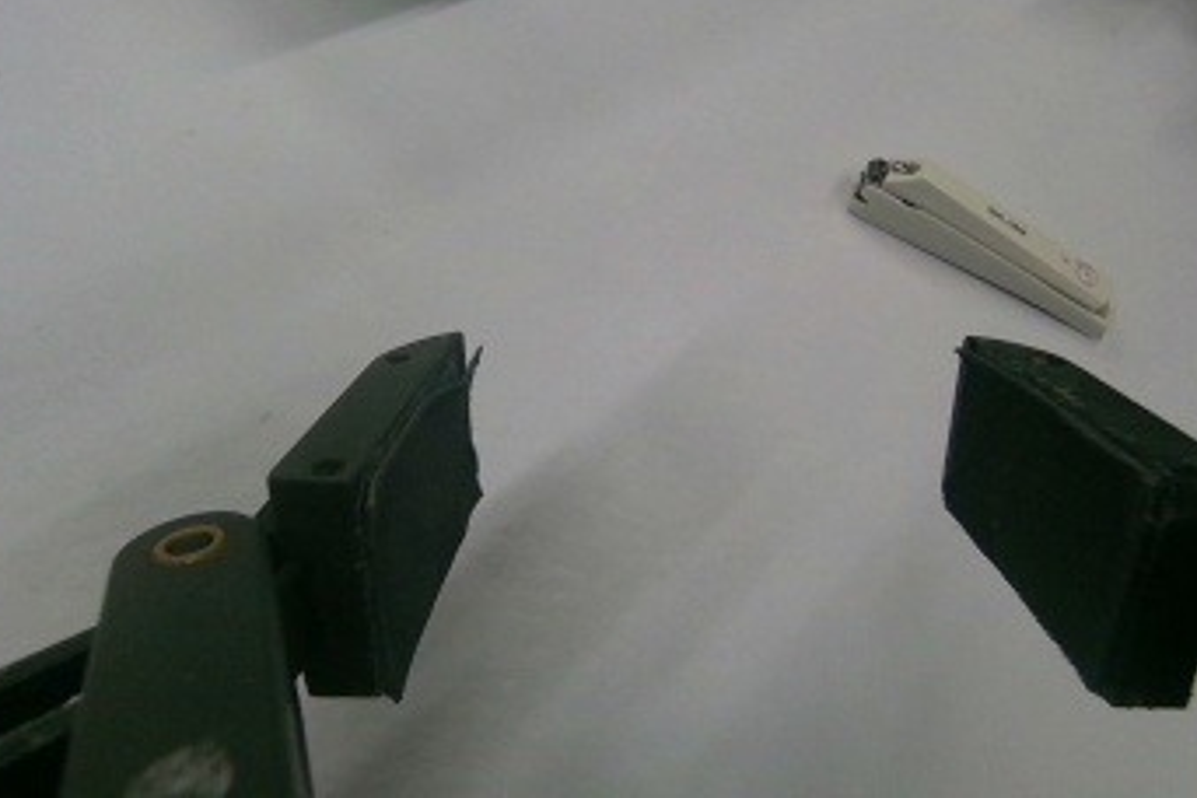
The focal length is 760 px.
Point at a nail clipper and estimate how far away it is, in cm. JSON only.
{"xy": [981, 243], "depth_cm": 18.0}
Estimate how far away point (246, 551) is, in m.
0.063
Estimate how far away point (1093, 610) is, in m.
0.074
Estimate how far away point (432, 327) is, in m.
0.143
